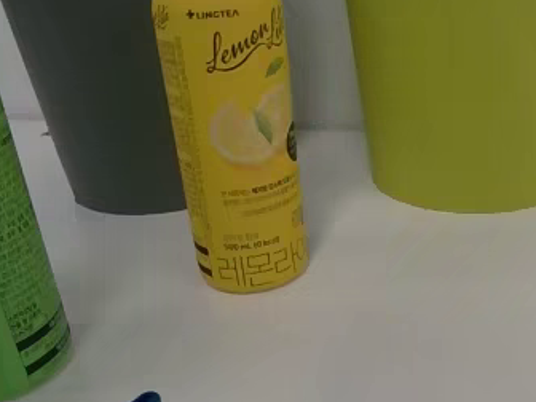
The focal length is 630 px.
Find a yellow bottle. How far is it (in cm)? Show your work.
Position in the image: (220, 35)
Endpoints: (166, 91), (290, 74)
Size in pixels = √((290 − 166)² + (91 − 74)²) = 125 px
True size ≈ 6.1 cm
Distance from the camera = focal length × true size / size in pixels = 630 × 6.1 / 125 = 30.7 cm
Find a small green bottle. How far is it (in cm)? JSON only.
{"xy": [24, 329], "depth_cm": 27.1}
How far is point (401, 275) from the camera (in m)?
0.358
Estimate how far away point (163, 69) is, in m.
0.305
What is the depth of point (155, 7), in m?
0.291
